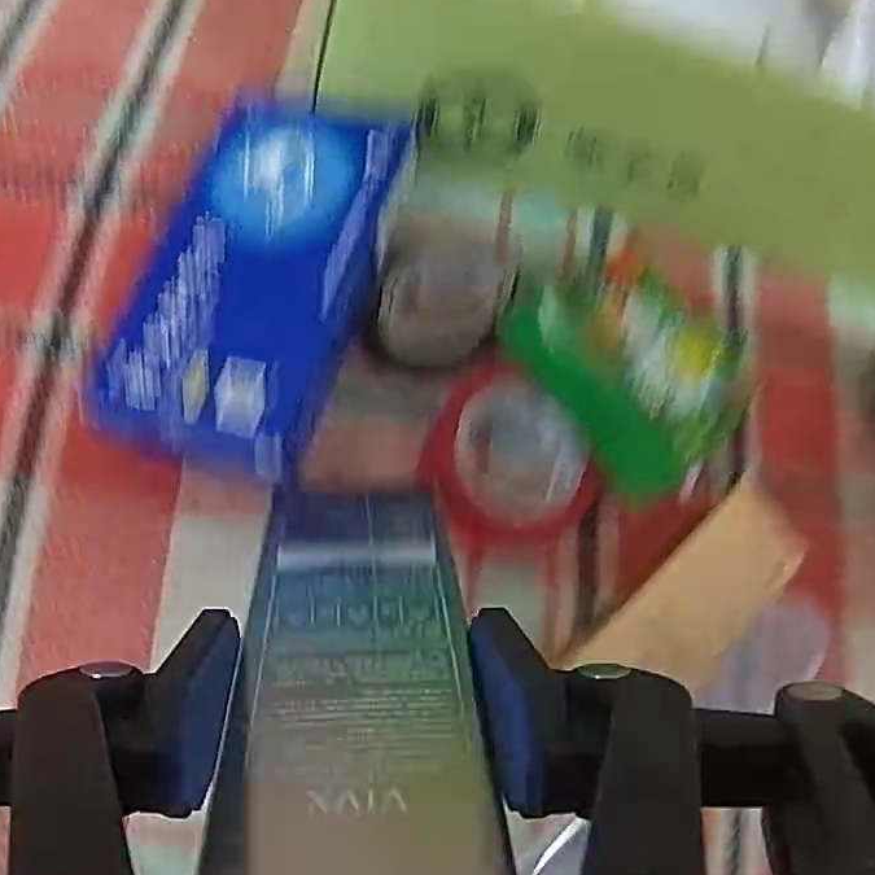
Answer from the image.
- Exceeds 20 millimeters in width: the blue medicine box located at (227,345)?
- Yes.
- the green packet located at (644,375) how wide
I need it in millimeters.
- 60 millimeters.
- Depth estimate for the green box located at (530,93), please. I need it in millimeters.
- 255 millimeters.
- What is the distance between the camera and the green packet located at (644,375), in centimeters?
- 24.7 centimeters.
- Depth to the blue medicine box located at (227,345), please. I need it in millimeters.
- 245 millimeters.
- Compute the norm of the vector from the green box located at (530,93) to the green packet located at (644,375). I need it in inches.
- 3.3 inches.
